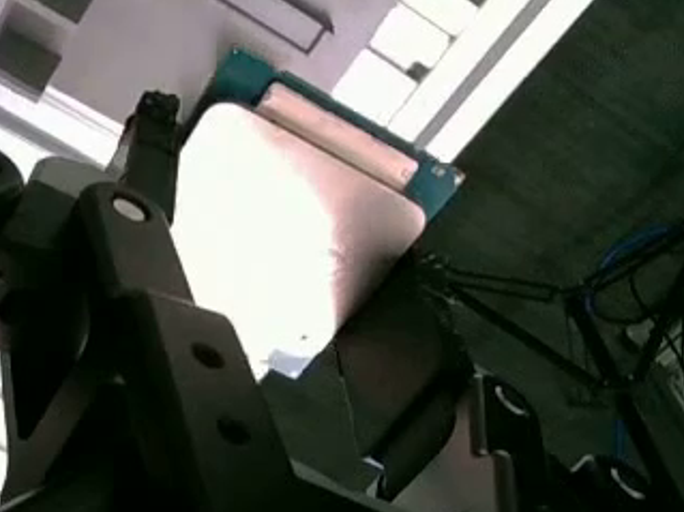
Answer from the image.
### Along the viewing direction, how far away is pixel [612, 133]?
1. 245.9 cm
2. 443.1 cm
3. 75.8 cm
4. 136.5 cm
4.

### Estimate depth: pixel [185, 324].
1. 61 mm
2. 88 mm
2.

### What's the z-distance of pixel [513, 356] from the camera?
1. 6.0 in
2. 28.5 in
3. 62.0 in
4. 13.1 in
3.

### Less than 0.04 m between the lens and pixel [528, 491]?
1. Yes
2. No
2.

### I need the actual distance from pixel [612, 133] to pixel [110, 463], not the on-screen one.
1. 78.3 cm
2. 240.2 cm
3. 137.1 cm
3.

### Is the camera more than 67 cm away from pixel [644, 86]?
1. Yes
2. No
1.

